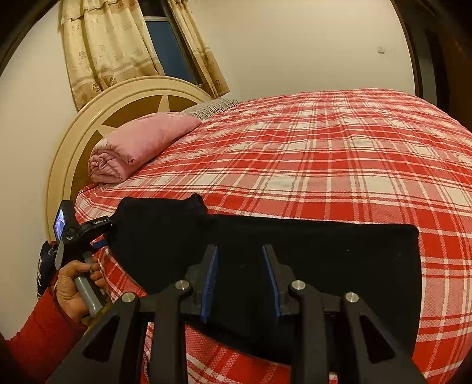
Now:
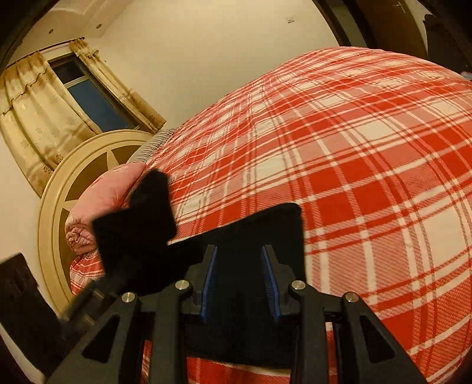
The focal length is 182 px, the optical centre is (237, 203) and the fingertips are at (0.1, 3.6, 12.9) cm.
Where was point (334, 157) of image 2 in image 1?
[431, 203]
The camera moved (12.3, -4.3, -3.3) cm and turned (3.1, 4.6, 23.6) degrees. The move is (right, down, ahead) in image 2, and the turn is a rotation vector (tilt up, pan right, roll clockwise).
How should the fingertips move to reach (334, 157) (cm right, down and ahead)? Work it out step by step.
In image 1: (431, 203)
Lens distortion: too large to triangulate
Depth by eye ≈ 20.1 cm
Right of the camera ≈ 12.1 cm
Down from the camera ≈ -5.7 cm
From the fingertips = (right, down, depth) - fingertips = (12.1, -5.7, 20.1) - (0.1, 3.6, 12.9) = (12.0, -9.3, 7.2) cm
If I closed now, would that point be between the fingertips? no
